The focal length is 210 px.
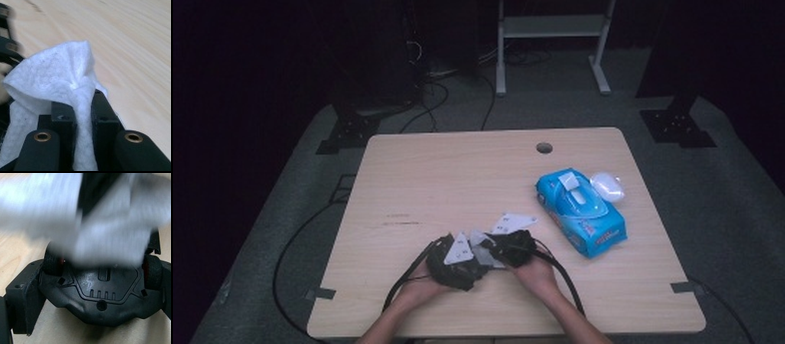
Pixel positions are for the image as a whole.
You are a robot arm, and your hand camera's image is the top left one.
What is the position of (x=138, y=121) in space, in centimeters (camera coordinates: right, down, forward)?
(4.1, 2.8, 17.1)

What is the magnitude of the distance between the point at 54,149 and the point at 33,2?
24.9 centimetres

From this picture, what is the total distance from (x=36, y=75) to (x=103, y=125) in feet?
0.117

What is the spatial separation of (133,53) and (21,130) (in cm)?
16.1

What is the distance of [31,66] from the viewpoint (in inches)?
3.49

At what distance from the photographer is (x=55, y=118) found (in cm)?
7.5

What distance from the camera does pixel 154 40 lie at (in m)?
0.242

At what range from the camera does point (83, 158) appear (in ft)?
0.256

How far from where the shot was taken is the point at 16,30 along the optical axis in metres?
0.227

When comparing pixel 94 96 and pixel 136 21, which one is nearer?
pixel 94 96

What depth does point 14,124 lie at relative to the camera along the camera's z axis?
3.64 inches

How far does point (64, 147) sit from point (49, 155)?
0.67 inches

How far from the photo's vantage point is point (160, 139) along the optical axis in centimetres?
16.3

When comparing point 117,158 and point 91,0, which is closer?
point 117,158

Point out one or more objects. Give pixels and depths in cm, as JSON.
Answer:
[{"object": "crumpled white wipe", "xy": [53, 77], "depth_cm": 9.0}]

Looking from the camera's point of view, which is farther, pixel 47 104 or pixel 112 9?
pixel 112 9

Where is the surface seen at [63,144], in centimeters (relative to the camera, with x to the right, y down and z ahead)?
(-0.8, 2.1, 7.6)

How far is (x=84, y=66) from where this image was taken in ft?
0.313
